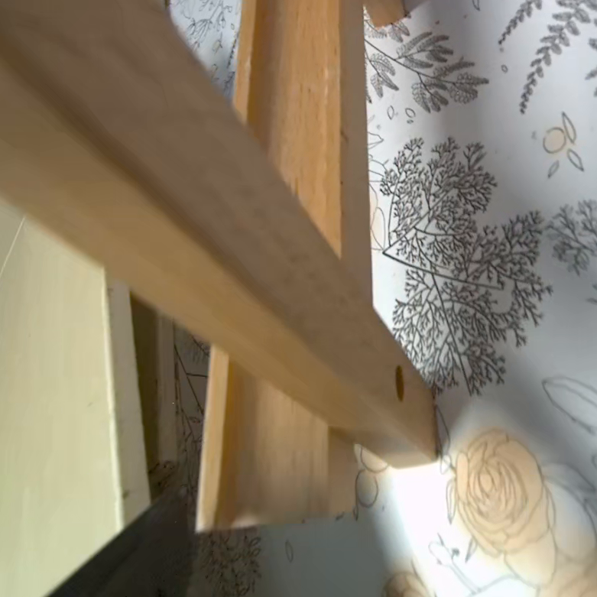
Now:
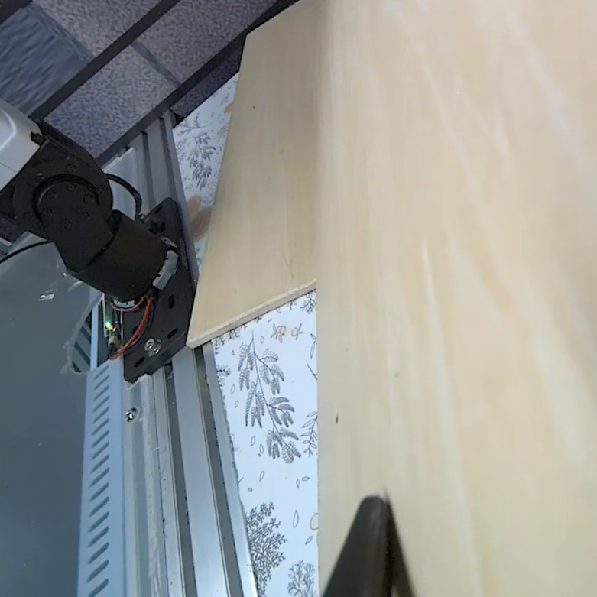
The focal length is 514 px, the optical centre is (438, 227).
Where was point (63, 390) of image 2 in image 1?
out of view
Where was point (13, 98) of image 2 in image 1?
out of view
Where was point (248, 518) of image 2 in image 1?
out of view
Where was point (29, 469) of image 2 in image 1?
out of view
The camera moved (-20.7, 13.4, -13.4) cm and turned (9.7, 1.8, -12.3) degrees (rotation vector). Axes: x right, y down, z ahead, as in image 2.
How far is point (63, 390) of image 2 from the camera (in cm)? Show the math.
Match in image 1: out of view, so can't triangulate
Depth by eye ≈ 46.9 cm
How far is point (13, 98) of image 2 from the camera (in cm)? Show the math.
Match in image 1: out of view, so can't triangulate
Depth by eye ≈ 62.0 cm
